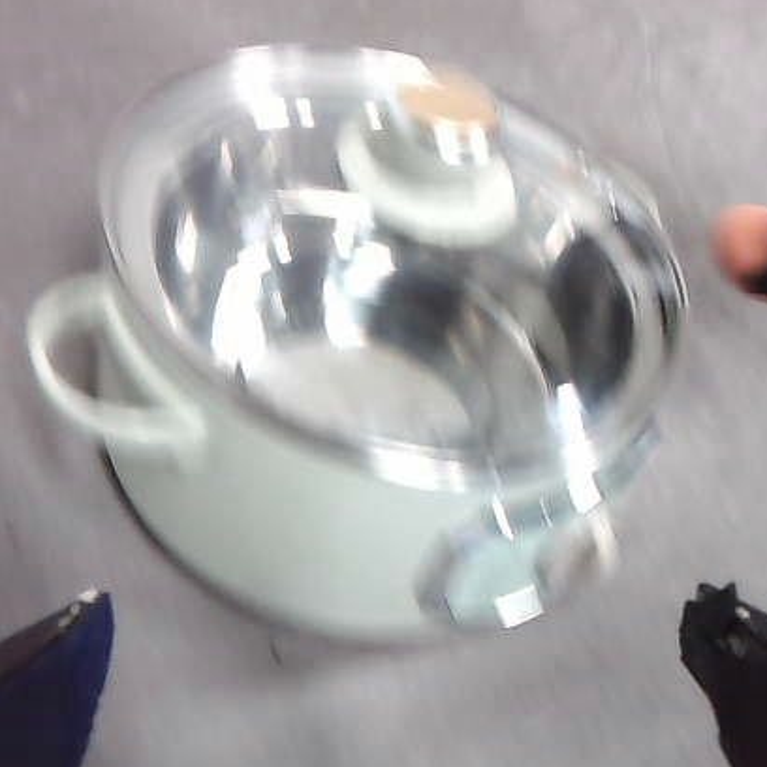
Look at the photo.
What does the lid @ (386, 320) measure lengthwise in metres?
~0.232 m
